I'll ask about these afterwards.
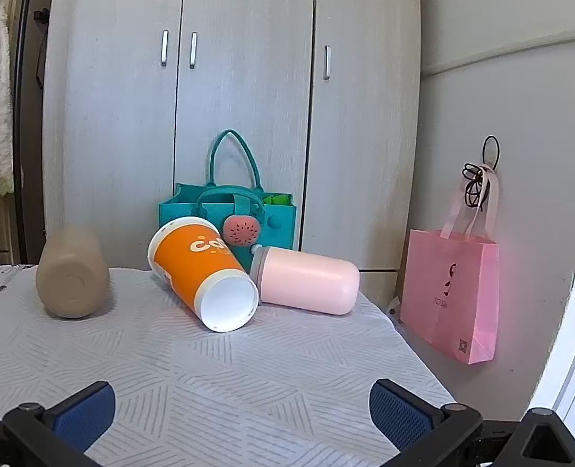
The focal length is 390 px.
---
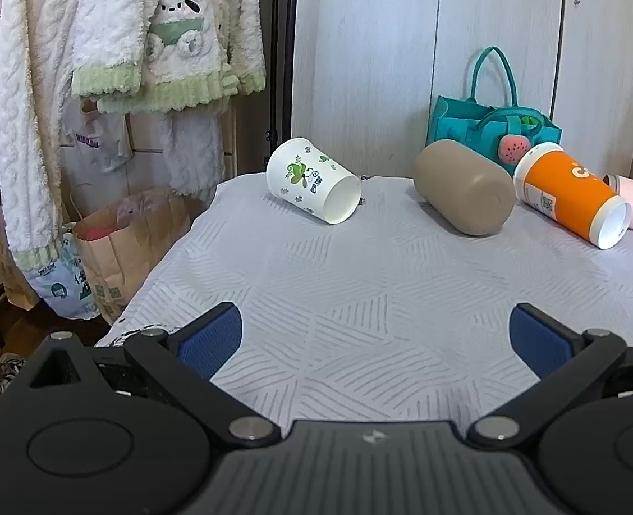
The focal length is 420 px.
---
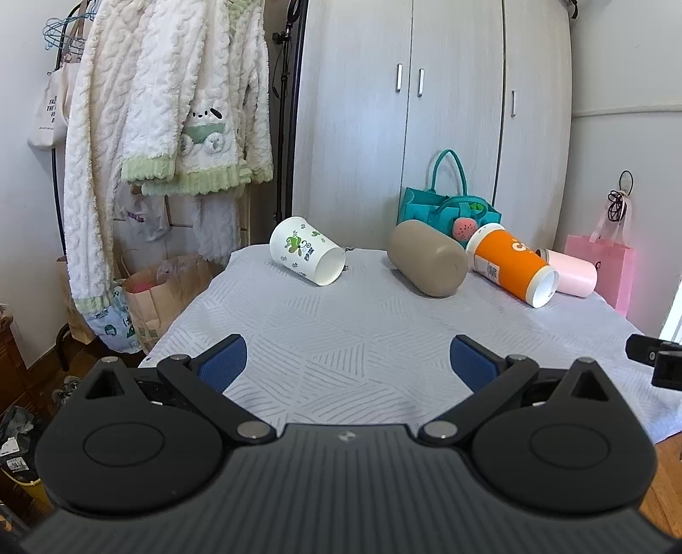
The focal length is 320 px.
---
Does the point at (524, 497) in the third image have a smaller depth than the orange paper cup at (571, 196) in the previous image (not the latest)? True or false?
true
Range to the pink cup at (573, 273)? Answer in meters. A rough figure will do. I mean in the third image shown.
0.39
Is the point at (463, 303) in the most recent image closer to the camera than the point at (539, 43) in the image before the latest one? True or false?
true
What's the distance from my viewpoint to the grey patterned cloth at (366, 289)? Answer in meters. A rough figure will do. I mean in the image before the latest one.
0.31
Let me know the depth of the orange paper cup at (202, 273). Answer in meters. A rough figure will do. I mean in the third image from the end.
0.34
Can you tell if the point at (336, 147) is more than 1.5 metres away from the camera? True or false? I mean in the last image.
false
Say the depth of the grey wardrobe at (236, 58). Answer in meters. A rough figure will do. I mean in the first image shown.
0.94
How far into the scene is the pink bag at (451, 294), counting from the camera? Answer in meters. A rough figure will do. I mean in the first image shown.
0.83
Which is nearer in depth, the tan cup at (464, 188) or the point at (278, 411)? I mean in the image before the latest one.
point at (278, 411)
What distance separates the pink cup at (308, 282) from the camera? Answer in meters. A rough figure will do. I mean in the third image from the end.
0.40
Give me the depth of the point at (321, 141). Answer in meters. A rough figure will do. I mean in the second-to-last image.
1.00
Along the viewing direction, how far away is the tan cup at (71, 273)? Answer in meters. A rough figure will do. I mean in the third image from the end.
0.31
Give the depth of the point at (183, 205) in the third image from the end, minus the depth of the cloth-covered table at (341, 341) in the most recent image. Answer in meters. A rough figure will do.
0.53
